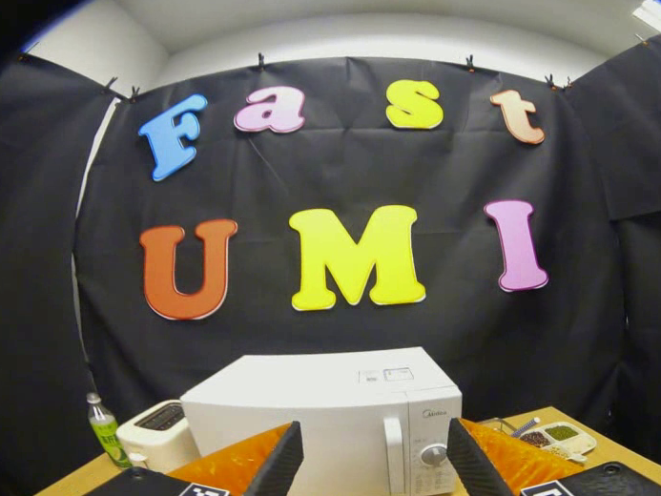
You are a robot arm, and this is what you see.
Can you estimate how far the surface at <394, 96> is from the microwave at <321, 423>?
Looks like 1019 mm.
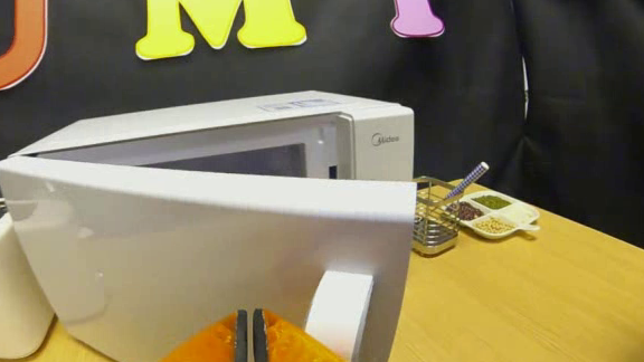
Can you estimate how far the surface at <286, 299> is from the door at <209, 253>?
Looks like 44 mm.
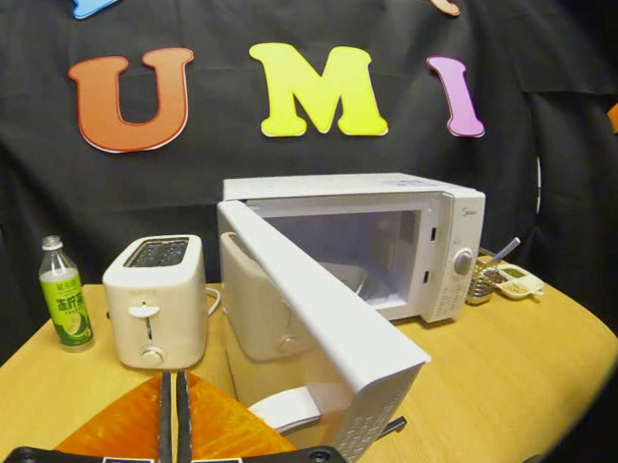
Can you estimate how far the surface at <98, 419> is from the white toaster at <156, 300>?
Looks like 274 mm.
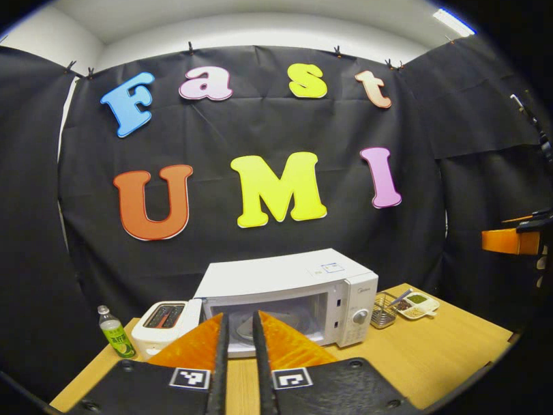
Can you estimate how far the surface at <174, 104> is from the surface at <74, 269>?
Looks like 829 mm.
